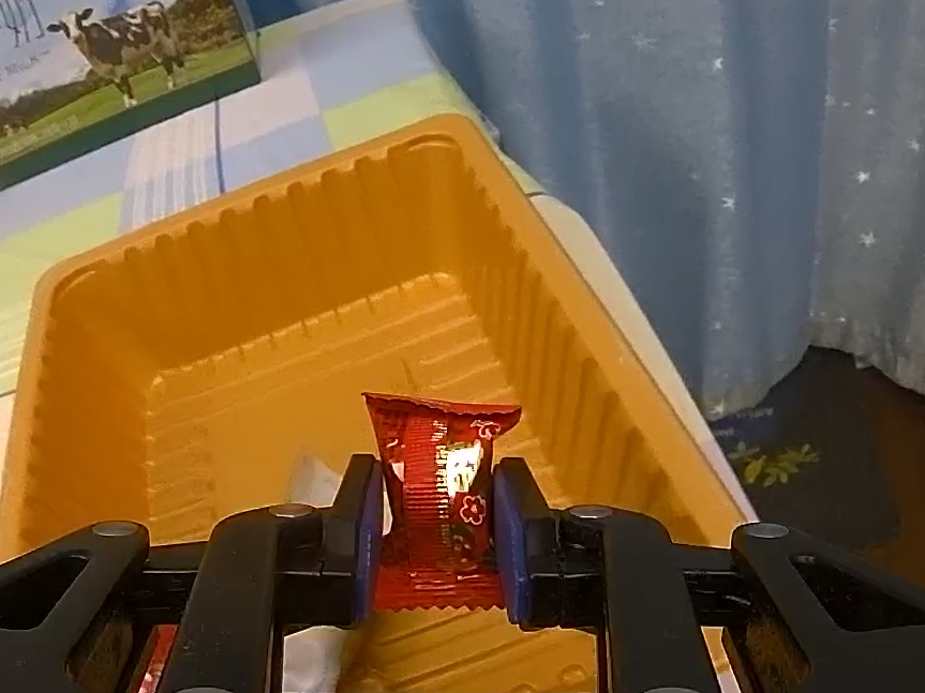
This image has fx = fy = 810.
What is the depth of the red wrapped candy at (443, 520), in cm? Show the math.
Physical size: about 3.9 cm
Endpoints: (443, 401), (443, 608)
Size in the image = 608 - 401 = 207 px
Distance = focal length * physical size / size in the image = 810 * 3.9 / 207 = 15.3 cm
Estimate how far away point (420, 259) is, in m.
0.38
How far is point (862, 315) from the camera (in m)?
1.08
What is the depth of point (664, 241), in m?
0.95
